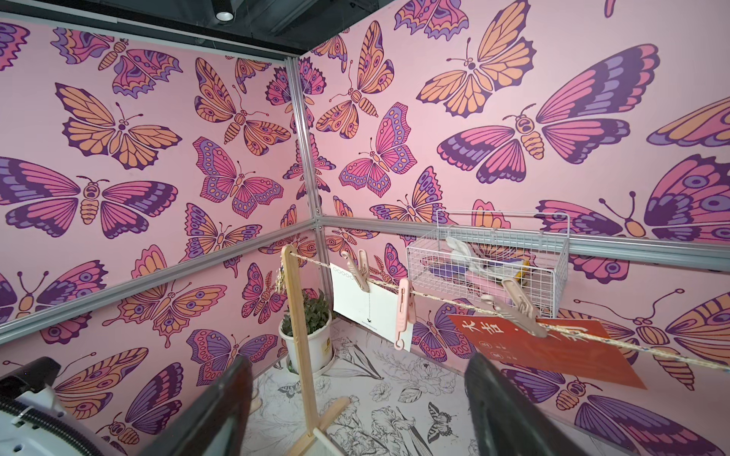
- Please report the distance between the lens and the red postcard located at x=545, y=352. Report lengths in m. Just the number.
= 0.243
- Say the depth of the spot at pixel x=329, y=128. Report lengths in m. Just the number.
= 0.879
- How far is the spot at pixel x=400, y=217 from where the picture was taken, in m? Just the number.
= 0.777
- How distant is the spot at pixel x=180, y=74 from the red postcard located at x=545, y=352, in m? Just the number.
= 0.933
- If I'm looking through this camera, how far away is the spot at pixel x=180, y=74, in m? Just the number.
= 0.690
